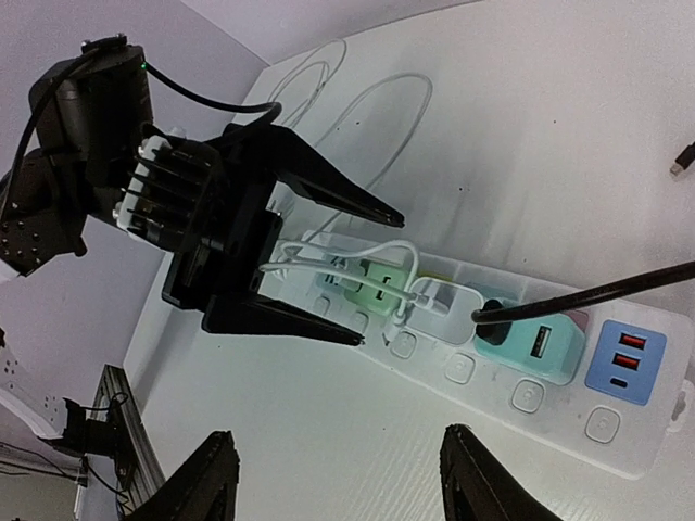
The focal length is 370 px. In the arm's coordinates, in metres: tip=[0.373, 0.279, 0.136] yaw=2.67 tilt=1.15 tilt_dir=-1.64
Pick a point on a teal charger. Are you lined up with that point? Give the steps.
Teal charger: pixel (544, 346)
Where the gripper would land, going straight down: (500, 441)
Error right in the image ≈ 0.047 m
Error up in the image ≈ 0.033 m
Image right, in the arm's axes = (cos(yaw), sin(yaw)) = (cos(2.67), sin(2.67)) = (-0.891, 0.454)
Image up, in the arm's axes = (-sin(yaw), cos(yaw)) = (-0.454, -0.891)
Move = error right × image right + error up × image up = 0.047 × (-0.891, 0.454) + 0.033 × (-0.454, -0.891) = (-0.057, -0.008) m
Goal = tip + move = (0.373, 0.279) + (-0.057, -0.008) = (0.316, 0.271) m
Length of the move = √((-0.057)² + (-0.008)²) = 0.058 m
Lined up (within 0.02 m)? 0.058 ≥ 0.02, so no
